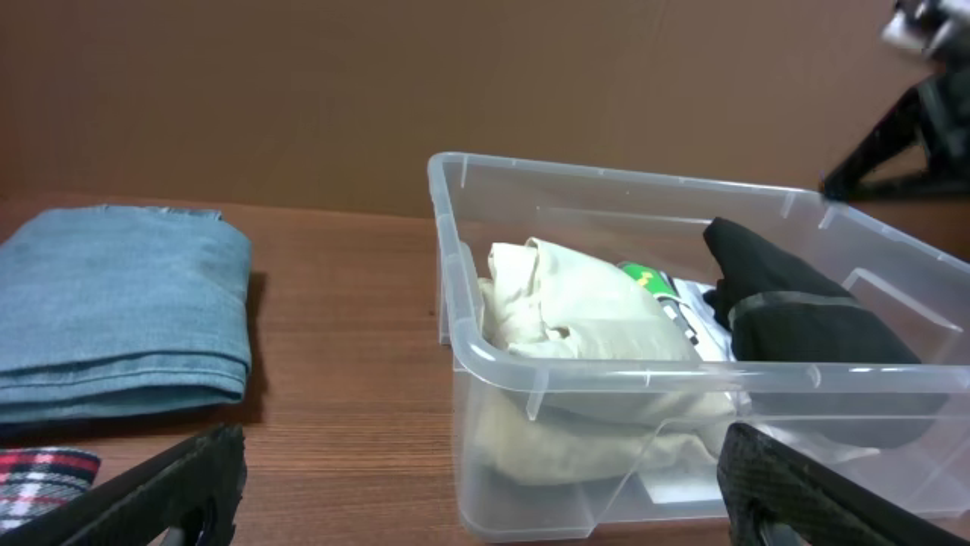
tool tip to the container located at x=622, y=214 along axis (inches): 14
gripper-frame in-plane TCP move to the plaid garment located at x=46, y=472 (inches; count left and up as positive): [+8, -4]
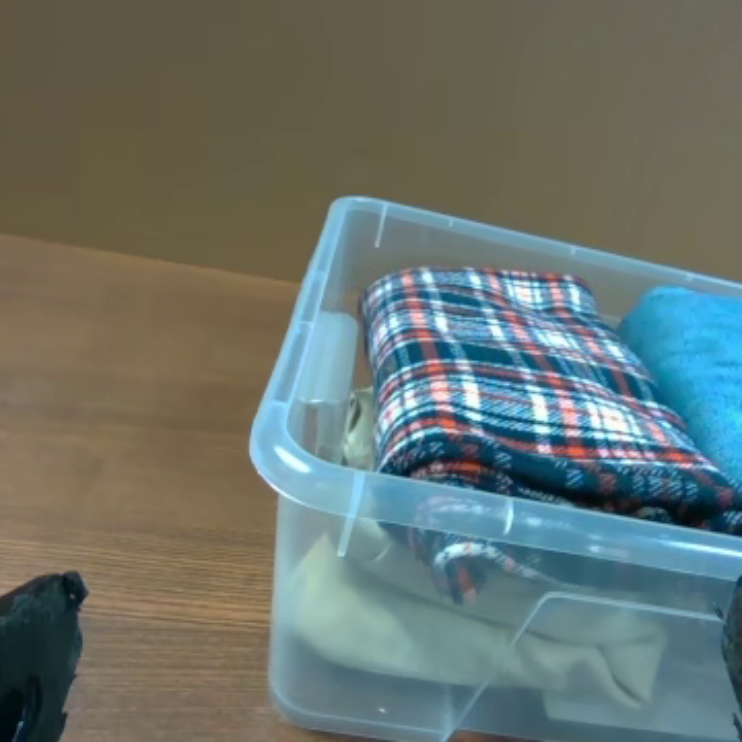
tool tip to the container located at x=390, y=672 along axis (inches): 4
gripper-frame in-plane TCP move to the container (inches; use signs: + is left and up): [+0, -5]
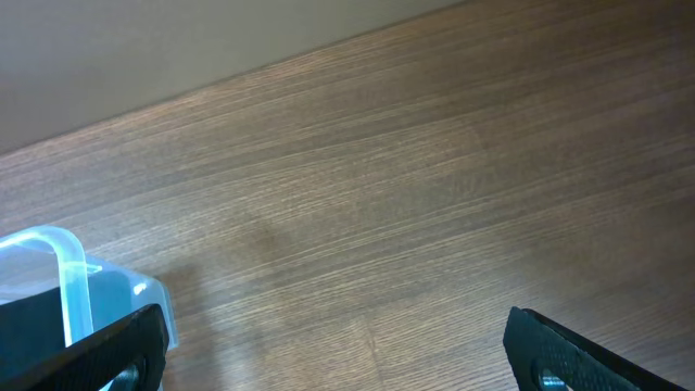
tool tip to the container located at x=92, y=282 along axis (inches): 4
